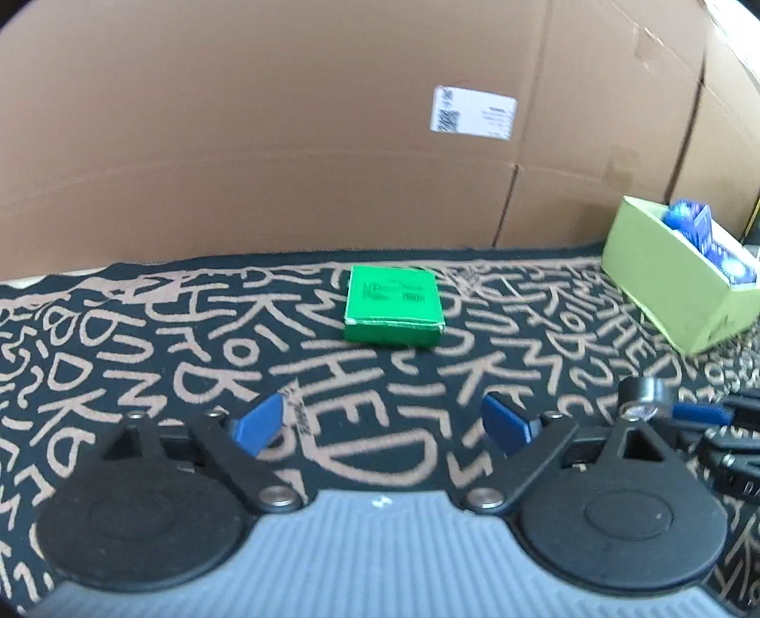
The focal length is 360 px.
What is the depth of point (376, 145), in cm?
26.7
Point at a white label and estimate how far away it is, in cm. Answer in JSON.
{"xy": [460, 110], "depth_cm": 26.2}
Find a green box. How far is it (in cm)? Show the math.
Location: (394, 305)
Endpoints: (346, 303), (442, 310)
Span in pixels = sqrt((442 - 346)**2 + (310 - 303)**2) = 96 px
Real span ~ 6.0 cm
Distance = focal length * real span / span in pixels = 360 * 6.0 / 96 = 22.5 cm
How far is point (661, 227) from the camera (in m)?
0.27
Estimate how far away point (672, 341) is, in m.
0.27
